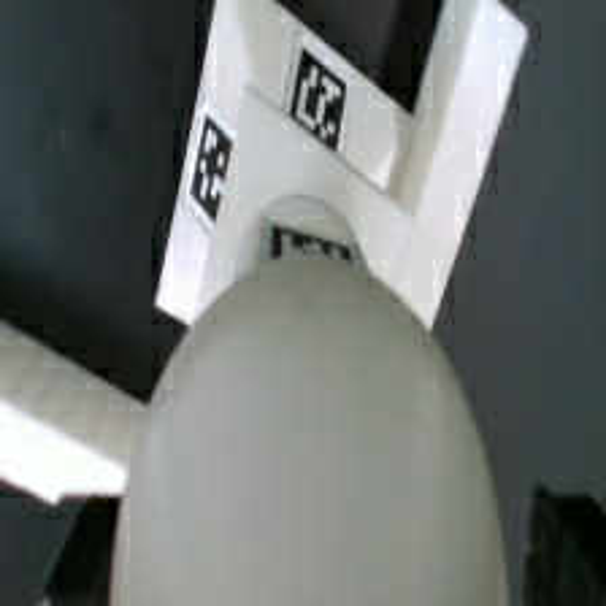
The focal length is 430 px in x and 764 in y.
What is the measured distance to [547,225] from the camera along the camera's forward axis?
20.6 centimetres

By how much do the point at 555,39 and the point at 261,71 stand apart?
0.130 meters

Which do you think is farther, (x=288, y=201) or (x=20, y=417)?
(x=20, y=417)

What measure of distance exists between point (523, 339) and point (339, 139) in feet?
0.397

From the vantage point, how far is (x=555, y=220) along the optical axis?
206 mm

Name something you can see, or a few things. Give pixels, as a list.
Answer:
- bulb (312, 407)

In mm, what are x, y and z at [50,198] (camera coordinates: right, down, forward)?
(-107, -23, 179)

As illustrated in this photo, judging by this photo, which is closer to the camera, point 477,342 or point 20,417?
point 20,417

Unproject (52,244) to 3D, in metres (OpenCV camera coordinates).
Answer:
(-0.109, -0.013, 0.183)

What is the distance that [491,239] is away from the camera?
20.4cm

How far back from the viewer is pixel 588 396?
0.758 ft

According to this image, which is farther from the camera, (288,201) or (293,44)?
(293,44)

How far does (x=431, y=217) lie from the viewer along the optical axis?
16.4 centimetres

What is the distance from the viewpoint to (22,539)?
21.1cm

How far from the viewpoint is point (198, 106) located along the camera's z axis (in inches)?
6.56

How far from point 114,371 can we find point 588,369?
239mm

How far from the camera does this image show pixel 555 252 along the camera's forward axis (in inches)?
8.26
